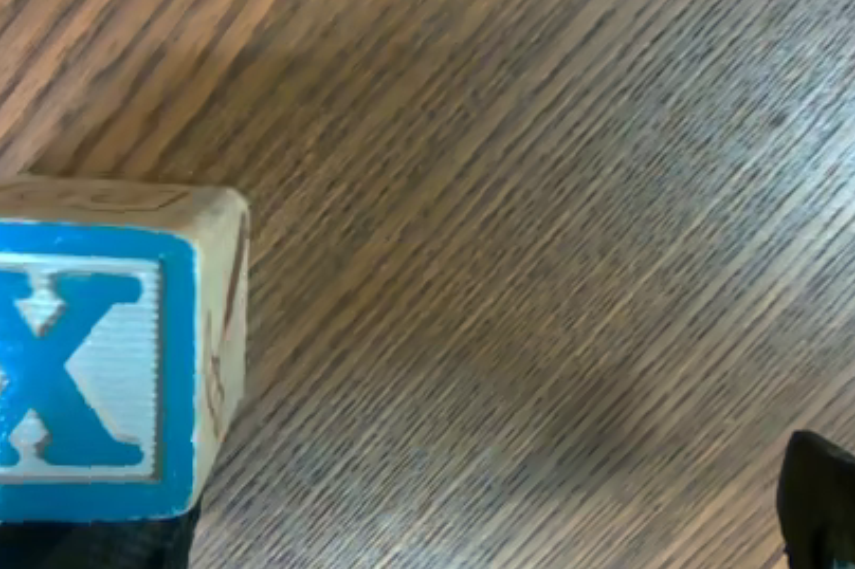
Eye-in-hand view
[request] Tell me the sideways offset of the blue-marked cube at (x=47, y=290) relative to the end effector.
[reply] 4.0 centimetres to the left.
